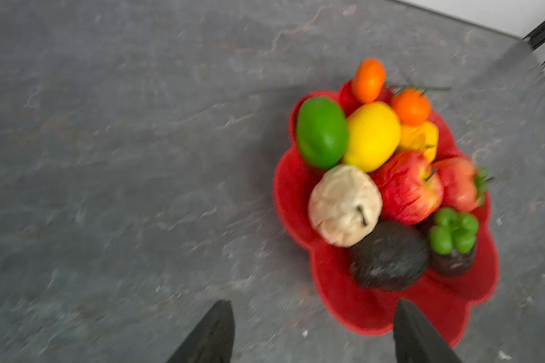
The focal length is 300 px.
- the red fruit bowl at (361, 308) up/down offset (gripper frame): down 14 cm
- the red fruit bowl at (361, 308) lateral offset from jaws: right 4 cm
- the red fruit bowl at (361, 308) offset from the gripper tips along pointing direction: 10 cm
